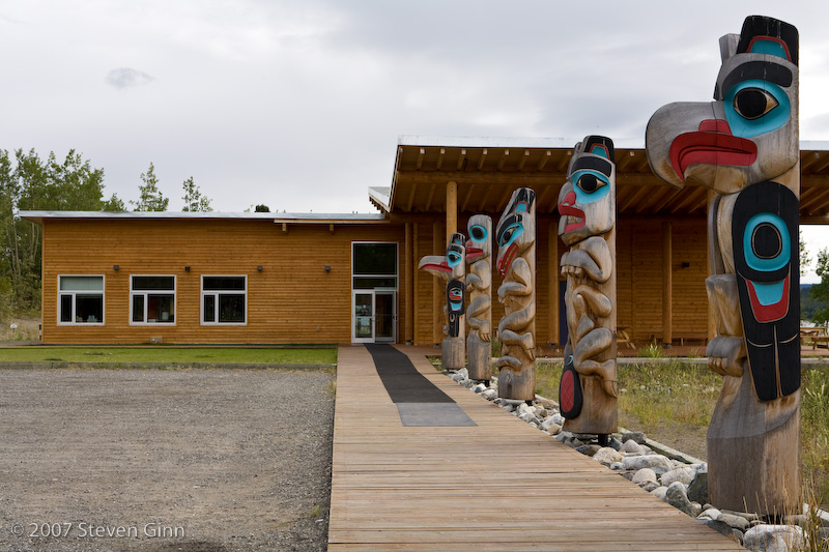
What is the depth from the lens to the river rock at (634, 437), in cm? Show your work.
Opposite edges: (621, 437), (646, 438)
True span parallel to the image plane ~ 24.3 cm
Span in the image = sqrt((646 - 621)**2 + (438 - 437)**2) = 25 px
Focal length ~ 740 px
Depth = focal length * true span / span in the image = 740 * 24.3 / 25 = 719.3 cm
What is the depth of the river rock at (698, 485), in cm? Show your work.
Opposite edges: (701, 466), (701, 504)
True span parallel to the image plane ~ 25.9 cm
Span in the image = 504 - 466 = 38 px
Depth = focal length * true span / span in the image = 740 * 25.9 / 38 = 504.4 cm
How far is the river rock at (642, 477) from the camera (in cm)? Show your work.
Opposite edges: (631, 479), (656, 475)
True span parallel to the image plane ~ 19.2 cm
Span in the image = sqrt((656 - 631)**2 + (479 - 475)**2) = 25 px
Depth = focal length * true span / span in the image = 740 * 19.2 / 25 = 568.3 cm
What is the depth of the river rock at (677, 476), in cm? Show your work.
Opposite edges: (660, 477), (695, 475)
True span parallel to the image plane ~ 26.0 cm
Span in the image = sqrt((695 - 660)**2 + (477 - 475)**2) = 35 px
Depth = focal length * true span / span in the image = 740 * 26.0 / 35 = 549.7 cm
